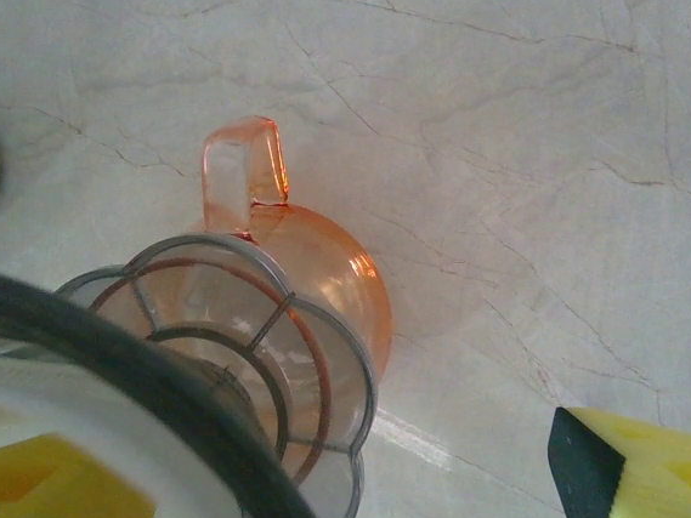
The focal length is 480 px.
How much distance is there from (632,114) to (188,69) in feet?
0.612

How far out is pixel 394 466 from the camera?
220 millimetres

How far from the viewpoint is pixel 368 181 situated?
8.04 inches

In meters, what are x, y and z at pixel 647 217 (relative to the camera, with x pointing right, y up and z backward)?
(0.125, 0.017, -0.194)

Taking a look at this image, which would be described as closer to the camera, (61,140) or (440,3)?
(440,3)

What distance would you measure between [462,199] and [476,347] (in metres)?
0.065

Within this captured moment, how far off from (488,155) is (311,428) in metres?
0.134

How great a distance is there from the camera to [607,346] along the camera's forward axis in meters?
0.203

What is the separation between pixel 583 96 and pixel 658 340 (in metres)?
0.108

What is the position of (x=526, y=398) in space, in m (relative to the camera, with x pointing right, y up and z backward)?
(0.080, -0.062, -0.209)

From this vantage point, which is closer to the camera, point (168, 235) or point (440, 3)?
point (440, 3)

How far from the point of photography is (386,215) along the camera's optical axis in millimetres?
205

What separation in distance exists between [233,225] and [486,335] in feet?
0.407

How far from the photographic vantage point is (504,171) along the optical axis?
19.8cm

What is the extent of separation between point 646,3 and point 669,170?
67mm

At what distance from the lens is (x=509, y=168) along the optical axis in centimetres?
19.8

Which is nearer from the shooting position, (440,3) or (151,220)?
(440,3)

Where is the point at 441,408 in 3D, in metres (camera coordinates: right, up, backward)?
(0.043, -0.067, -0.214)

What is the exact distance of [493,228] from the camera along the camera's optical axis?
20.1 centimetres

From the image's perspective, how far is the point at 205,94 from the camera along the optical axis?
0.206 metres

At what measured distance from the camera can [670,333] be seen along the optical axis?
199 millimetres
